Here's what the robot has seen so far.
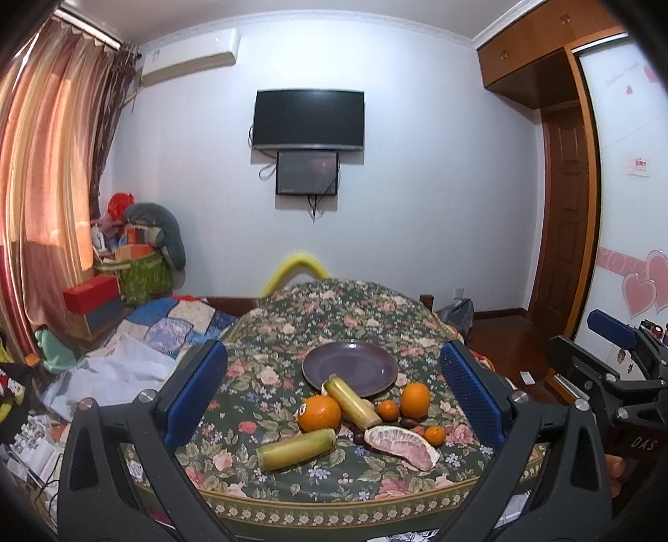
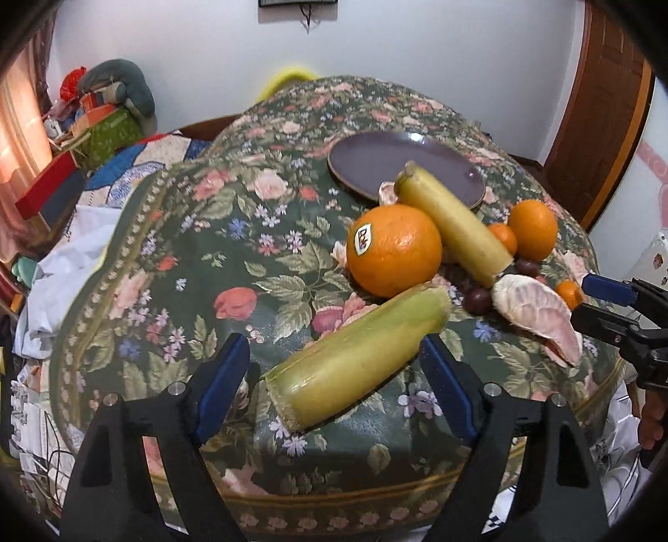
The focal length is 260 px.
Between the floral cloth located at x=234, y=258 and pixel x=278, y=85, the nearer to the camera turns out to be the floral cloth located at x=234, y=258.
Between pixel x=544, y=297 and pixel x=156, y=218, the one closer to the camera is pixel x=544, y=297.
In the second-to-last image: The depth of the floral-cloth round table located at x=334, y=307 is 3 ft.
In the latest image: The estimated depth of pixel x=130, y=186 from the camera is 2 ft.
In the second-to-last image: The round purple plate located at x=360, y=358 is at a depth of 2 ft.
